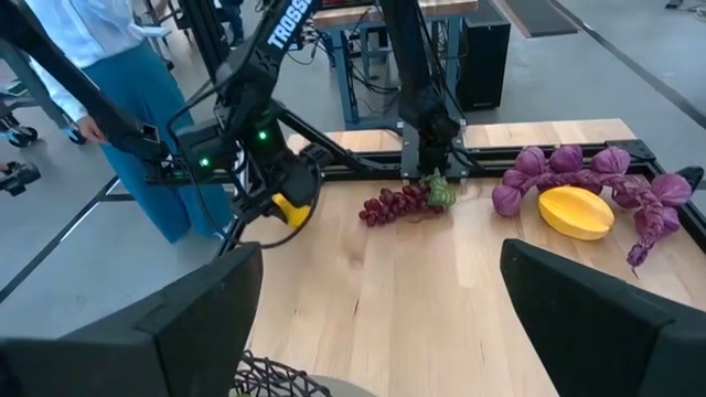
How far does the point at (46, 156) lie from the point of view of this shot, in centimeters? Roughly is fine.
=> Somewhere near 280 centimeters.
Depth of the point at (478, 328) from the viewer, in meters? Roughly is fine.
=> I'd estimate 0.46 meters.
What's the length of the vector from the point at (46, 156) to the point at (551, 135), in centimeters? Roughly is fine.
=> Estimated: 352 centimeters.
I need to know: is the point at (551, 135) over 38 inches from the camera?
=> no
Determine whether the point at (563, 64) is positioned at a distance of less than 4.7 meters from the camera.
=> yes
